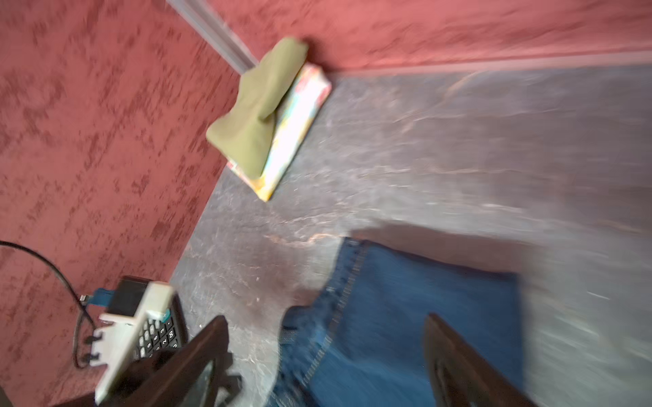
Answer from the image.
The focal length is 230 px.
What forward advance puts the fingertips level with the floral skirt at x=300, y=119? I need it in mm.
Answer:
355 millimeters in the pointing direction.
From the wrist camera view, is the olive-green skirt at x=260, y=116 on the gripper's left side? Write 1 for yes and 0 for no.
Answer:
1
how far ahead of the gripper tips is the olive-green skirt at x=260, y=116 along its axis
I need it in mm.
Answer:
Approximately 341 millimeters.
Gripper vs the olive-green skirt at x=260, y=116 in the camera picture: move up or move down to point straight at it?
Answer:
Move the hand up.
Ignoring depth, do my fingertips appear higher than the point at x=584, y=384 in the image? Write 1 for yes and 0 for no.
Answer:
1.
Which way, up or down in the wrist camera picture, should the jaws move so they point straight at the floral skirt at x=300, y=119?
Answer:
I'd say up.
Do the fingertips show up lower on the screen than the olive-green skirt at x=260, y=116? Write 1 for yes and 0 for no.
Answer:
1.
